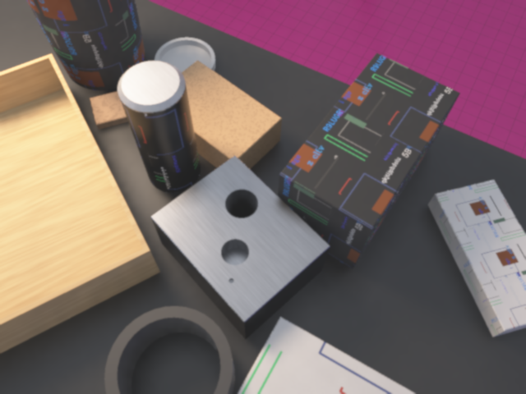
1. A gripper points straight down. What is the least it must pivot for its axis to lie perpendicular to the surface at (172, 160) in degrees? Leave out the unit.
90
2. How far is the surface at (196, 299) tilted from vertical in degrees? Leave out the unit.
90
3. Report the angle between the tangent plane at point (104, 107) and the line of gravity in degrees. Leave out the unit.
90
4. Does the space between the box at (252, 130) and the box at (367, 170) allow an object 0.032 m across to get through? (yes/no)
Yes.
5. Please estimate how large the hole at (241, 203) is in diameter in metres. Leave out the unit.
0.028
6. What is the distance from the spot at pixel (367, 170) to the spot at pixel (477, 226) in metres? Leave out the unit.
0.131
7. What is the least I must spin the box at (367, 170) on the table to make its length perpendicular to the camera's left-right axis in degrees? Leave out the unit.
33
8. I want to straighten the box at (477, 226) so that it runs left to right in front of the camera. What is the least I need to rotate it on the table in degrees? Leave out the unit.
75
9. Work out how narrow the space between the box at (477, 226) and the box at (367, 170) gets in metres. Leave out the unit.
0.028
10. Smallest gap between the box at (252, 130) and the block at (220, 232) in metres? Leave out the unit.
0.005
